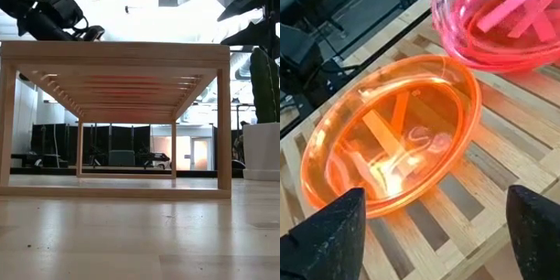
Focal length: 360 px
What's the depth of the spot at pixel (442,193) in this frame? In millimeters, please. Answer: 235 millimetres
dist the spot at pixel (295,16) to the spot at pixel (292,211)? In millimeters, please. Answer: 731 millimetres
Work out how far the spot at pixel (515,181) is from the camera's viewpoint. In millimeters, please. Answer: 216 millimetres
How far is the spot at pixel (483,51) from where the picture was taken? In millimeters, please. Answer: 304 millimetres
